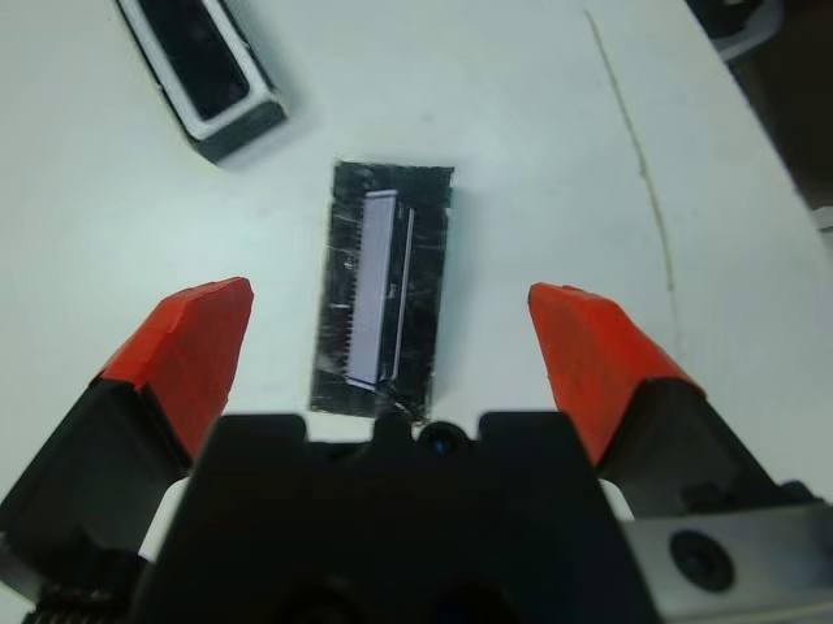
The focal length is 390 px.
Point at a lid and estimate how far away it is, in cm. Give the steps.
Location: (384, 293)
Endpoints: (369, 416), (393, 164)
Size in the image = √((393 − 369)² + (416 − 164)²) = 253 px
Actual size ≈ 11.4 cm
Distance = focal length × actual size / size in the image = 390 × 11.4 / 253 = 17.6 cm
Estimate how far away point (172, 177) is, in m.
0.210
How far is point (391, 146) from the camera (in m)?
0.197
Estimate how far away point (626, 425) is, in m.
0.077
